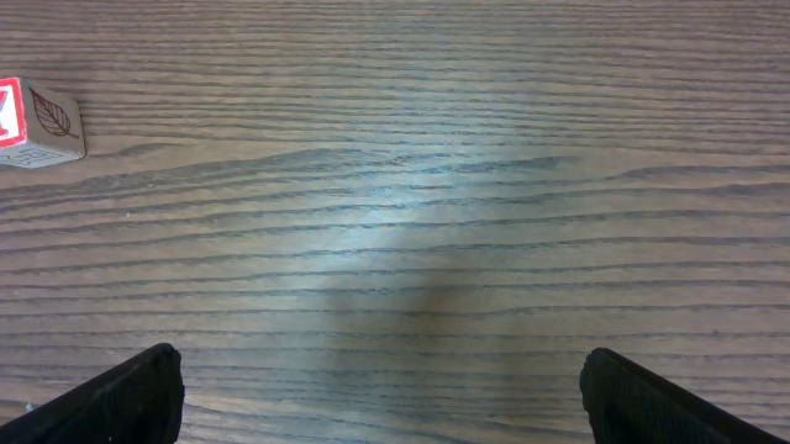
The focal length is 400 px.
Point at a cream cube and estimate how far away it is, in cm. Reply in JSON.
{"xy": [42, 137], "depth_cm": 17.5}
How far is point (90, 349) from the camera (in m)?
0.19
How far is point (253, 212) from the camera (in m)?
0.19
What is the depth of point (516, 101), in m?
0.18
